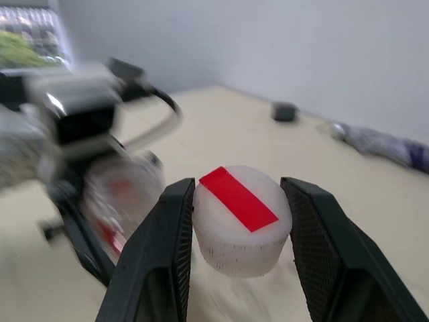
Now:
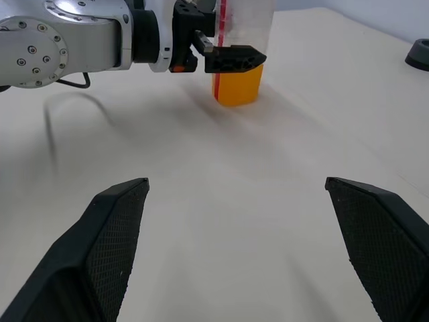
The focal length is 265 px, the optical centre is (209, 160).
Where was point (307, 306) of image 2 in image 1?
[194, 281]
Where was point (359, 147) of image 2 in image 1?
hidden
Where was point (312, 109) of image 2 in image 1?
[206, 164]
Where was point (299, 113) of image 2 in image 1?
[197, 168]
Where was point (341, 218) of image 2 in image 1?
on the gripper
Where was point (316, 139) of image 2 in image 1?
hidden
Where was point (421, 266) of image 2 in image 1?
on the gripper
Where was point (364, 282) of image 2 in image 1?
on the gripper
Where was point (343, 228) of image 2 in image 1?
on the gripper
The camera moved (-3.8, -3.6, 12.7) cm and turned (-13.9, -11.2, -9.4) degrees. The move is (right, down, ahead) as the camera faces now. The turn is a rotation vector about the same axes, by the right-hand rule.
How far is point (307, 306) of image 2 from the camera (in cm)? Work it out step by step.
In image 1: (194, 281)
Lens distortion: small
Without the rotation = (194, 281) rotated by (13.9, 11.2, 9.4) degrees = (232, 210)
Parallax in y = 210 − 306 = -96 px
Pixels from centre = 210 − 160 = 50 px
Depth = (focal length × move down − pixels from centre × move ahead) ÷ parallax = (265 × (-3.6) − 50 × 12.7) ÷ (-96) = (-954 − 635) ÷ (-96) = -1589 ÷ (-96) = 16.6 cm
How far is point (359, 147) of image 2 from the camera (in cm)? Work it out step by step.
In image 1: hidden, so can't triangulate
Depth ≈ 29.1 cm
